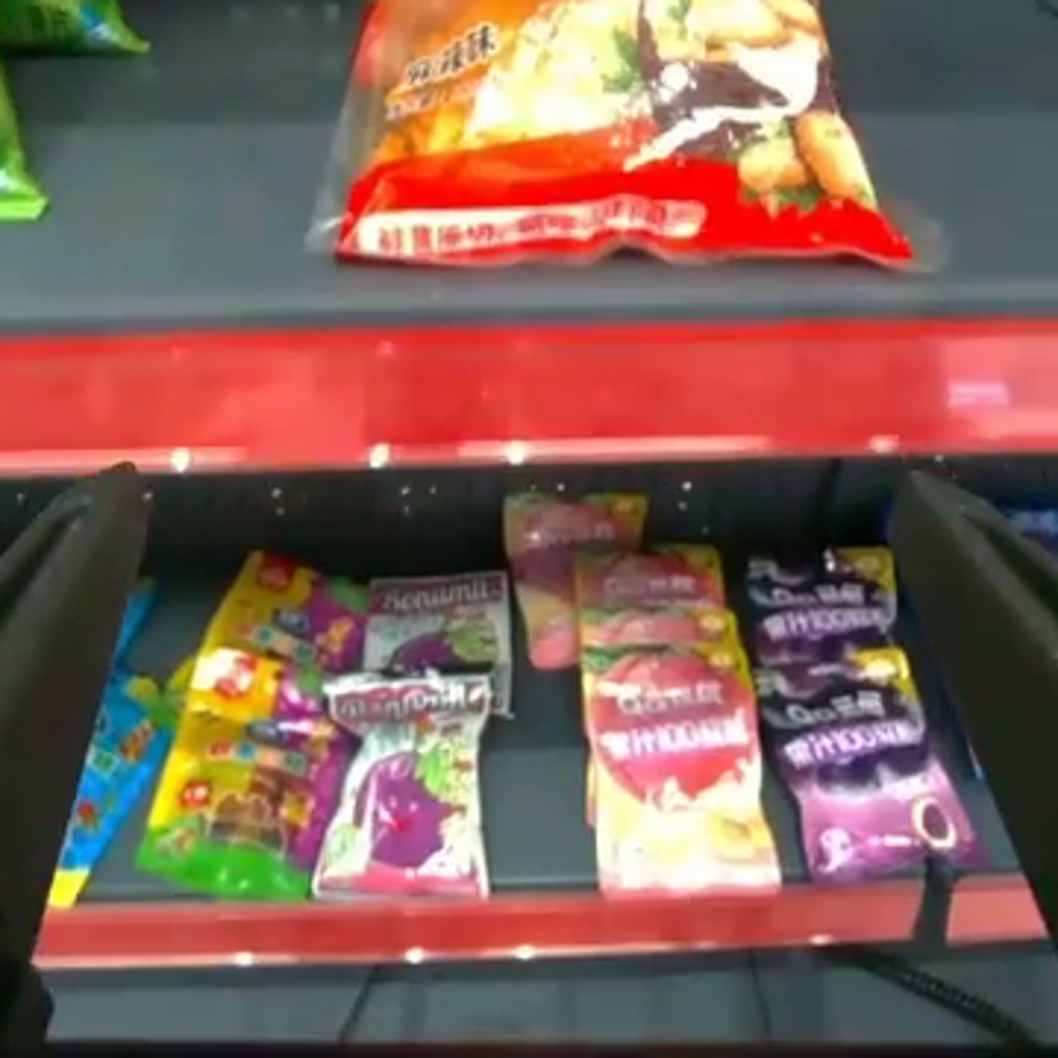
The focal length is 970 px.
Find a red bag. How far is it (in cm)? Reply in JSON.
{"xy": [615, 133], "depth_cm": 28.3}
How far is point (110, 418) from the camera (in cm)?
28.2
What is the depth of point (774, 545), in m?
0.764
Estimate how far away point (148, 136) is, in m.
0.363
